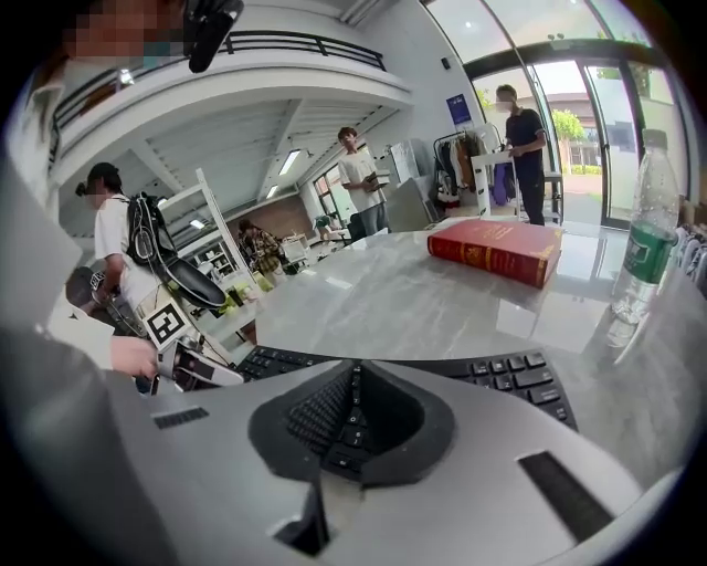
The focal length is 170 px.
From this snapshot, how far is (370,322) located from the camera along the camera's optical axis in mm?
287

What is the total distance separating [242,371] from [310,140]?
4.459m

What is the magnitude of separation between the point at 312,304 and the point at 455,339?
33.0cm

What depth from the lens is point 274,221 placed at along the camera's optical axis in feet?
16.958

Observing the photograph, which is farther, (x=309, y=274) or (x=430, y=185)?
(x=430, y=185)

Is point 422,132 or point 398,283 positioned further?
point 422,132

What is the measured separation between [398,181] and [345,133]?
1.662 meters

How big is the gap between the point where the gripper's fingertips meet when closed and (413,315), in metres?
0.188

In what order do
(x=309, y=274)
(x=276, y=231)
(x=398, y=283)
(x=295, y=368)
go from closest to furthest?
(x=295, y=368) → (x=398, y=283) → (x=309, y=274) → (x=276, y=231)

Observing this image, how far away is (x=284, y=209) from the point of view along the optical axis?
5.219 meters

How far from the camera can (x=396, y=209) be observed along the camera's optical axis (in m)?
2.947

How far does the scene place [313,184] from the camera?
5.004 metres

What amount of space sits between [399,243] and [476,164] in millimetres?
1596

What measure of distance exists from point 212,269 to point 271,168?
11.091 feet

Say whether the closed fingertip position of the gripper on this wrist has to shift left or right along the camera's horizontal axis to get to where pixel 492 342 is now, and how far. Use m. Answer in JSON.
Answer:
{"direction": "right", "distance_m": 0.176}

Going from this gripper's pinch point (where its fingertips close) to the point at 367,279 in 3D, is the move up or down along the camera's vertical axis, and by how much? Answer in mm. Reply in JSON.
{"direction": "up", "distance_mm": 51}

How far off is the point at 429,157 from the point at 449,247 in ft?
10.458

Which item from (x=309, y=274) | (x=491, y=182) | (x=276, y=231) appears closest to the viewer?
(x=309, y=274)

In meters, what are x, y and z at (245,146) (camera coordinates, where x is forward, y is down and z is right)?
(2.221, -2.381, -1.982)

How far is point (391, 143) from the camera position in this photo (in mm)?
2836

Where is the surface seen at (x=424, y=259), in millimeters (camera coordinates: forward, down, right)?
(426, -51, 185)

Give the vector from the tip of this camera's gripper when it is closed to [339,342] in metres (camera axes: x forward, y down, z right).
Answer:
(0.162, 0.054, -0.020)

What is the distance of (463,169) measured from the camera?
1900mm

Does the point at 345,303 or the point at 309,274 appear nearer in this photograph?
the point at 345,303

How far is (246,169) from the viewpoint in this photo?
305.2 centimetres

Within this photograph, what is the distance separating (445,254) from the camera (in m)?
0.371

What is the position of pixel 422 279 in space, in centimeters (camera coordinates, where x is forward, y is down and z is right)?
(34.7, 0.2, 14.5)
